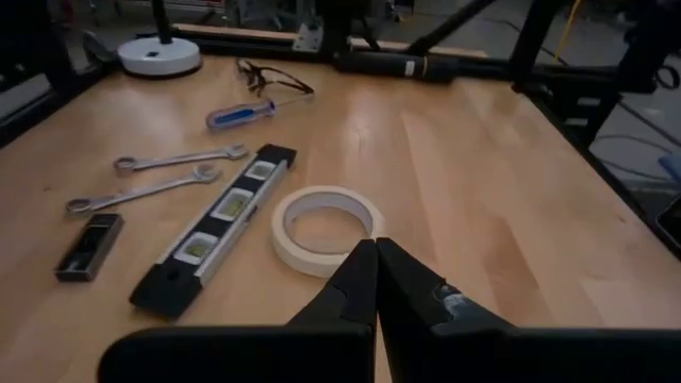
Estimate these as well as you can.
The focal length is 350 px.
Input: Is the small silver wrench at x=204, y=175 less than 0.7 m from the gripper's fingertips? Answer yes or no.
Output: Yes.
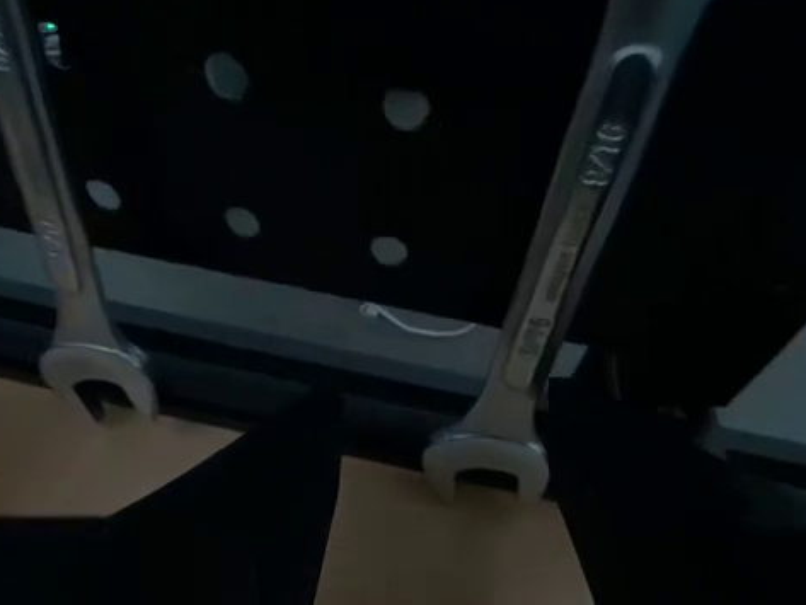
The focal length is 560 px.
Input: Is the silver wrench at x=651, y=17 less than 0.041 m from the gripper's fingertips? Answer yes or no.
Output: No.
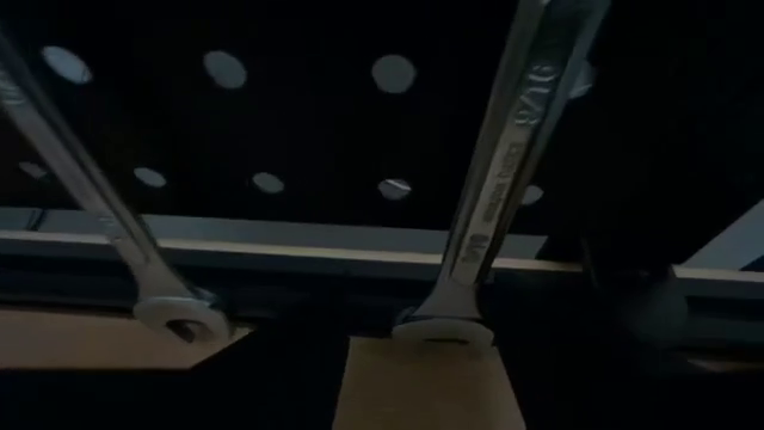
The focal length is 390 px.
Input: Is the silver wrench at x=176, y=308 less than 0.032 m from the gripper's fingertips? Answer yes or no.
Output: No.
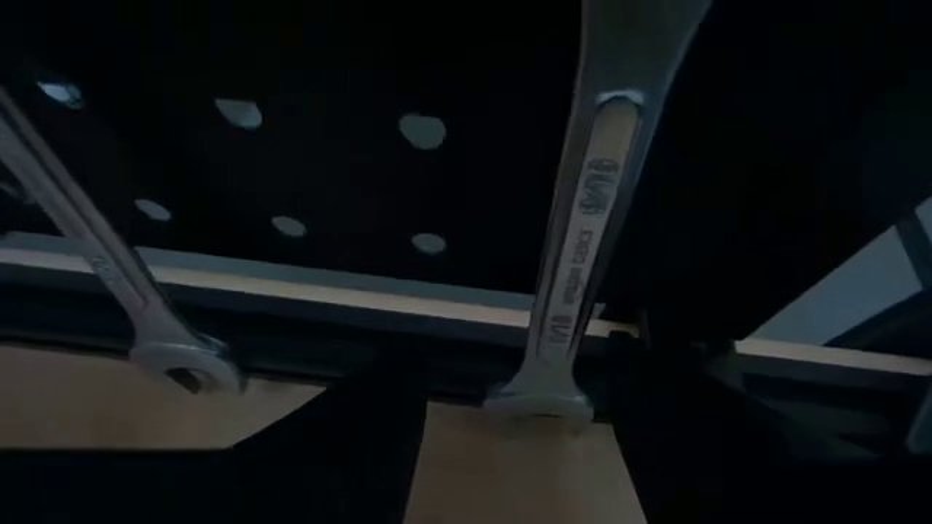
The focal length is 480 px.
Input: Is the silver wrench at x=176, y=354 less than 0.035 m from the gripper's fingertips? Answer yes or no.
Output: No.
